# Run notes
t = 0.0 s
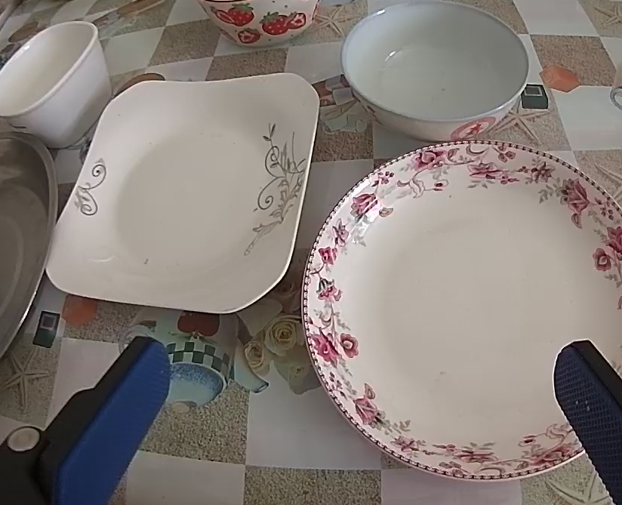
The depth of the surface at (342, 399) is 20 cm.
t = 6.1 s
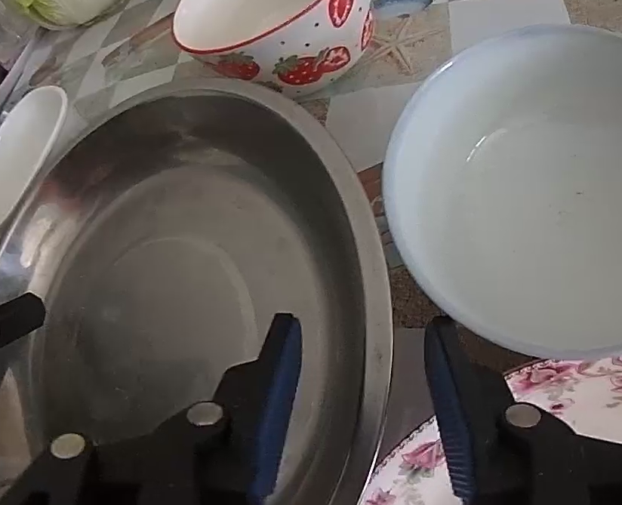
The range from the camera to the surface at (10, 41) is 52 cm.
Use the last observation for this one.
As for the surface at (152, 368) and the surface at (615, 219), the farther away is the surface at (152, 368).
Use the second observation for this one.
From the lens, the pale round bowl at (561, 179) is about 15 cm away.
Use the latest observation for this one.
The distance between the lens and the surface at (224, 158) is 20 cm.
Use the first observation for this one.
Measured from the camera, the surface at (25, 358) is 27 cm away.
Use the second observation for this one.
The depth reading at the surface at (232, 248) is 19 cm.
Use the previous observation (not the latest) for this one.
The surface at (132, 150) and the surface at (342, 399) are 23 cm apart.
